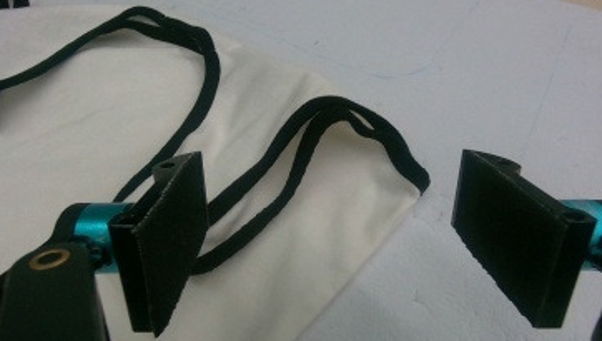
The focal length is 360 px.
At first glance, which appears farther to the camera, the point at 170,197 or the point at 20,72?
the point at 20,72

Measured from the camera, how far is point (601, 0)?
319 millimetres

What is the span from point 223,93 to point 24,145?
10.8 cm

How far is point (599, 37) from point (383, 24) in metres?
0.161

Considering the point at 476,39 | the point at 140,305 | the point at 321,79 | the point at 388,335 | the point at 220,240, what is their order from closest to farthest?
1. the point at 140,305
2. the point at 388,335
3. the point at 220,240
4. the point at 321,79
5. the point at 476,39

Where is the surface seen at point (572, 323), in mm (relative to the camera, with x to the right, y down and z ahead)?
(100, 56, 133)

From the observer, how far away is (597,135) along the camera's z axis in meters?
0.202

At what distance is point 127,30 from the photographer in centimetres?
25.7

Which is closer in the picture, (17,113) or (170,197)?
(170,197)

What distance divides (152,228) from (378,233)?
0.106 metres

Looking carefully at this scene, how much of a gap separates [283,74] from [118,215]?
0.566 feet

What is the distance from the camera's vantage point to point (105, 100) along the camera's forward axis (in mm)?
209

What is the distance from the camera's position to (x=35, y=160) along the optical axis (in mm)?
176

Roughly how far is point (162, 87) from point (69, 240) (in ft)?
0.540

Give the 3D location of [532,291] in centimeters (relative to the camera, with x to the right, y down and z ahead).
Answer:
(4.8, 2.5, 7.5)

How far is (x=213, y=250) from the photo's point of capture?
0.145m

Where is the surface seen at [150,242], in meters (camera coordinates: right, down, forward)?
(-0.030, 0.014, 0.071)

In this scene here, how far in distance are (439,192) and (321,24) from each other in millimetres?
169

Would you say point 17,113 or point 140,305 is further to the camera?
point 17,113

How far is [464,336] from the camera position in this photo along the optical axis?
12.9 centimetres

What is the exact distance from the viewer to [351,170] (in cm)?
17.9

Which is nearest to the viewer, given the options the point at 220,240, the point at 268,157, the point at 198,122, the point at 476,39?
the point at 220,240

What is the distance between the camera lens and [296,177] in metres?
0.171
